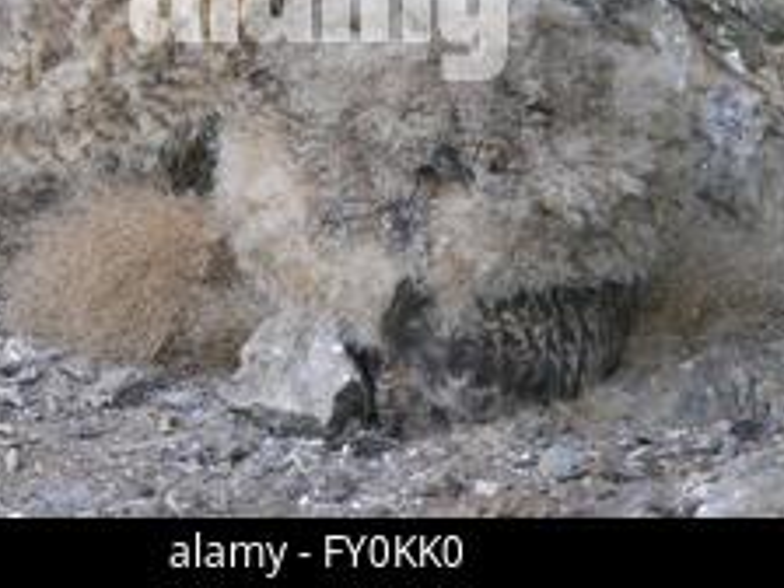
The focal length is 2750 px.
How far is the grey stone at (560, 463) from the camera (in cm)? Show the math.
Edges: (538, 463), (587, 463)
Real size ≈ 8.1 cm
Size in the image = 587 - 538 = 49 px
Depth = focal length × real size / size in the image = 2750 × 8.1 / 49 = 454.6 cm
